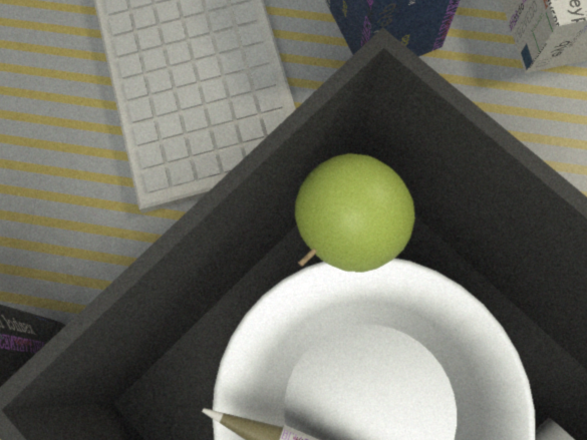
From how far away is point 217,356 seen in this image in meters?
0.446

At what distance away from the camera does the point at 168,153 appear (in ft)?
1.546

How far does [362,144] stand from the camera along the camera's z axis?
1.453ft

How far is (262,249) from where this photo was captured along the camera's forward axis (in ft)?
1.448

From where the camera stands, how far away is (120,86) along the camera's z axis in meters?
0.490

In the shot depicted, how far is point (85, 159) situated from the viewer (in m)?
0.490

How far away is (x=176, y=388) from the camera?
0.441 m

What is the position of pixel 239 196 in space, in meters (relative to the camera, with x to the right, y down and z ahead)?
(-0.027, -0.011, 0.316)

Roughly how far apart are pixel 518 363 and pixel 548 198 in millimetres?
81

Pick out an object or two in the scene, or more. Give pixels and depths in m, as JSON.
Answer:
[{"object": "plate", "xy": [376, 396], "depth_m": 0.341}]

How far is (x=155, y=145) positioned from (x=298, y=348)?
0.666 feet

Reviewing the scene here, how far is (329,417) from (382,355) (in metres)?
0.044

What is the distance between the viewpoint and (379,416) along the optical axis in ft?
1.111

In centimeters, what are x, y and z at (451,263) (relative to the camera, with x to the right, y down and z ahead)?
(11.2, 3.1, 45.9)
